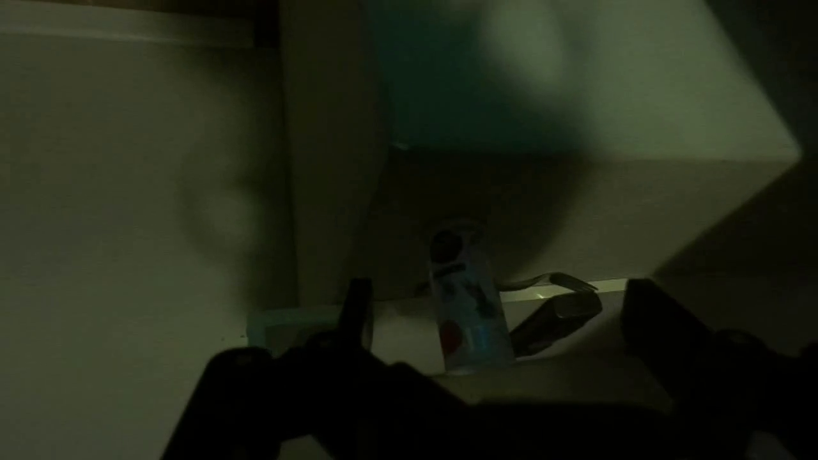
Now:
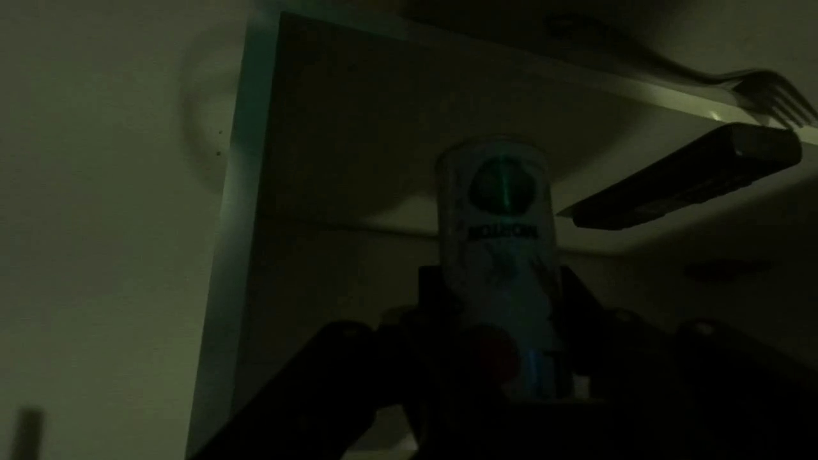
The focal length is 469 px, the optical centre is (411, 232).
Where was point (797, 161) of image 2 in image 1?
[600, 310]
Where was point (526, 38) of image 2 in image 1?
[407, 293]
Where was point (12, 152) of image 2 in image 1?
[65, 394]
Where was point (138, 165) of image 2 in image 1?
[163, 378]
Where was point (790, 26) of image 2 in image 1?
[545, 261]
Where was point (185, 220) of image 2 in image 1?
hidden
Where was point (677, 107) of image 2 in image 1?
[513, 299]
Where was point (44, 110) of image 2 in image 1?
[88, 355]
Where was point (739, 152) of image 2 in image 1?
[560, 316]
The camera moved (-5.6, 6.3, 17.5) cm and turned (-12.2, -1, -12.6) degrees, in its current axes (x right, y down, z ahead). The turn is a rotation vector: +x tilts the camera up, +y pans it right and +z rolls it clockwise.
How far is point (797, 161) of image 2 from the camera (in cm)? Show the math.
In image 1: (600, 310)
Lens distortion: small
Without the rotation = (600, 310) rotated by (12.2, 1, 12.6) degrees = (595, 250)
Shift in x = 595 - 797 = -202 px
Pixels from centre = 595 - 411 = 184 px
Depth = (focal length * move right - pixels from centre * move ahead) / shift = (469 * (-5.6) - 184 * 17.5) / (-202) = (-2626.4 - 3220) / (-202) = -5846.4 / (-202) = 28.9 cm
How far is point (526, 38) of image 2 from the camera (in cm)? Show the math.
In image 1: (407, 293)
Lens distortion: small
Without the rotation = (407, 293) rotated by (12.2, 1, 12.6) degrees = (413, 192)
Shift in y = 192 - 38 = 154 px
Pixels from centre = 192 - 232 = -40 px
Depth = (focal length * move down - pixels from centre * move ahead) / shift = (469 * 6.3 - (-40) * 17.5) / 154 = (2954.7 - (-700)) / 154 = 3654.7 / 154 = 23.7 cm
